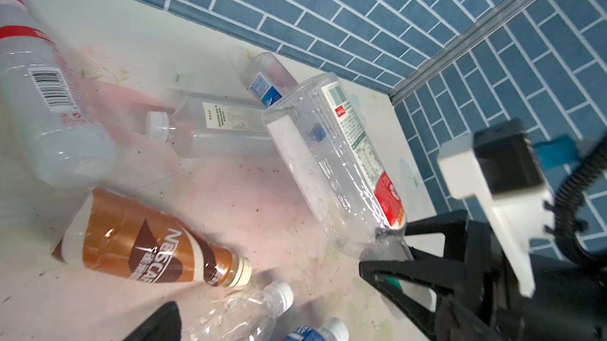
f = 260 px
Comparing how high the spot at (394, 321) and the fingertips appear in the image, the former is lower.
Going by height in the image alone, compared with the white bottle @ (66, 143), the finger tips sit lower.
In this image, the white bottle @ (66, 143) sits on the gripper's left.
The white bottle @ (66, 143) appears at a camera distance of 0.217 m.
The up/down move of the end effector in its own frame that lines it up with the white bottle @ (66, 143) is 0.002 m up.
